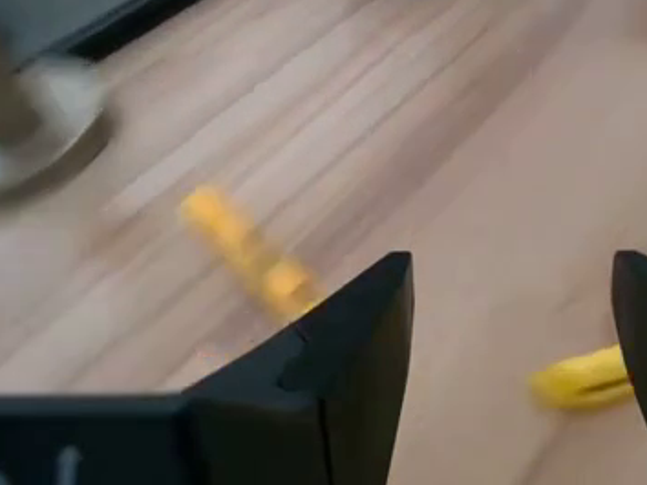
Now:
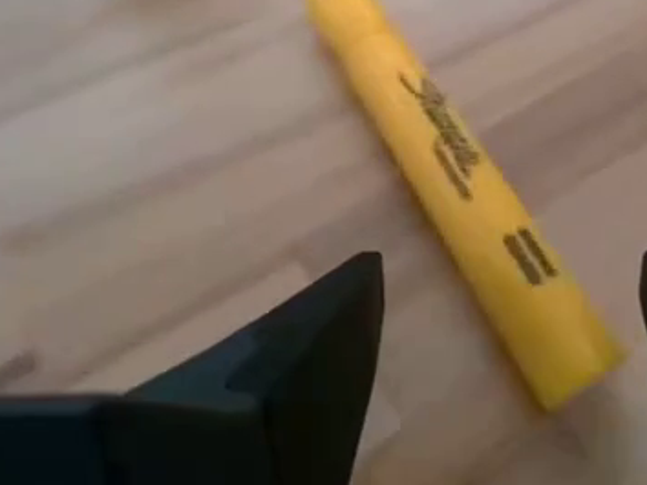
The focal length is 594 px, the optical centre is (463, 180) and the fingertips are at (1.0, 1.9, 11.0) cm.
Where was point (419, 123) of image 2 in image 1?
[256, 258]
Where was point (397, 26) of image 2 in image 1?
[239, 209]
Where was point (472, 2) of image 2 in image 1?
[284, 182]
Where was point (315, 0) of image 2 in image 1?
[190, 213]
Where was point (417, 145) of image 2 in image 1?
[254, 268]
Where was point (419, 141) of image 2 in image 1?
[257, 268]
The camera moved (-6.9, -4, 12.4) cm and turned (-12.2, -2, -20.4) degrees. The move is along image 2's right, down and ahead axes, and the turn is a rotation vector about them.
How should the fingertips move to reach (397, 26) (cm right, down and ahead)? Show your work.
Same point in image 1: (239, 209)
Lens distortion: small
With the camera's turn undone = (239, 209) rotated by (12.2, 2, 20.4) degrees = (283, 7)
Shift in x = 283 - 397 = -114 px
Pixels from centre = 283 - 463 = -180 px
Depth = (focal length × move right - pixels from centre × move ahead) / shift = (594 × (-6.9) - (-180) × 12.4) / (-114) = (-4098.6 - (-2232)) / (-114) = -1866.6 / (-114) = 16.4 cm
Right of the camera = (x - centre x) × depth / focal length = (397 - 463) × 16.4 / 594 = -1.8 cm
Down from the camera = (y - centre y) × depth / focal length = (26 - 180) × 16.4 / 594 = -4.3 cm
From the fingertips = (right, down, depth) - fingertips = (-1.8, -4.3, 16.4) - (1.0, 1.9, 11.0) = (-2.8, -6.2, 5.4) cm
Would the fingertips close on that exact spot? no
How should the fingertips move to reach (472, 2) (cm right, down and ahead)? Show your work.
Same point in image 1: (284, 182)
Lens distortion: small
With the camera's turn undone = (284, 182) rotated by (12.2, 2, 20.4) degrees = (334, -4)
Shift in x = 334 - 472 = -138 px
Pixels from centre = 334 - 463 = -129 px
Depth = (focal length × move right - pixels from centre × move ahead) / shift = (594 × (-6.9) - (-129) × 12.4) / (-138) = (-4098.6 - (-1599.6)) / (-138) = -2499 / (-138) = 18.1 cm
Right of the camera = (x - centre x) × depth / focal length = (472 - 463) × 18.1 / 594 = 0.3 cm
Down from the camera = (y - centre y) × depth / focal length = (2 - 180) × 18.1 / 594 = -5.4 cm
From the fingertips = (right, down, depth) - fingertips = (0.3, -5.4, 18.1) - (1.0, 1.9, 11.0) = (-0.7, -7.3, 7.1) cm
Would the fingertips close on that exact spot? no
